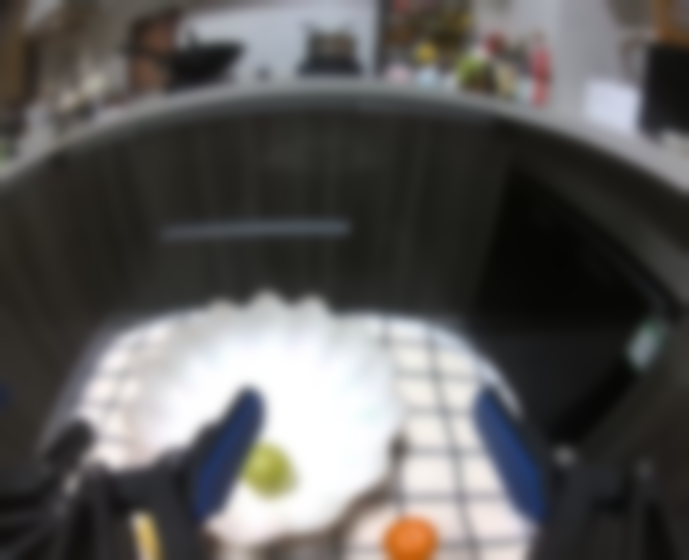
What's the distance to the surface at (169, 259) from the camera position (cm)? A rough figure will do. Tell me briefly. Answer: 90 cm or so.
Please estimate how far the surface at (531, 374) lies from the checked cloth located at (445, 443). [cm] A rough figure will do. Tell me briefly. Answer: approx 45 cm
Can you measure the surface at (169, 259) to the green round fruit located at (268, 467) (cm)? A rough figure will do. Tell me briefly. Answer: Somewhere around 86 cm.
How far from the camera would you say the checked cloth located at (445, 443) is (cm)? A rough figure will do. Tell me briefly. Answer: About 29 cm from the camera.
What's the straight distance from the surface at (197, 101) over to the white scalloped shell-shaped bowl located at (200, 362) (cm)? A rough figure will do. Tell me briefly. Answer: Straight line: 64 cm.
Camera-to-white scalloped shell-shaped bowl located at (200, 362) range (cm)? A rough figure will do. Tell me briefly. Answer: 35 cm from the camera.
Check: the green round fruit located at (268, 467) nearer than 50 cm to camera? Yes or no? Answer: yes
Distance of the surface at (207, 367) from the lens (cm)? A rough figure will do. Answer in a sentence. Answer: I'd say 35 cm.
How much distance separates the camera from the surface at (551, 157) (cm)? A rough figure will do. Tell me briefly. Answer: 52 cm or so.
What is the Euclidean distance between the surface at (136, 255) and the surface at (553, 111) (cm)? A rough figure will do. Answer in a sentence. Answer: That's roughly 119 cm.
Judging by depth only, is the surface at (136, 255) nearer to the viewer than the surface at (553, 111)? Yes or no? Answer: no
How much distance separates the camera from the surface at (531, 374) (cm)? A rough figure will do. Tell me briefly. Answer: 60 cm, roughly.
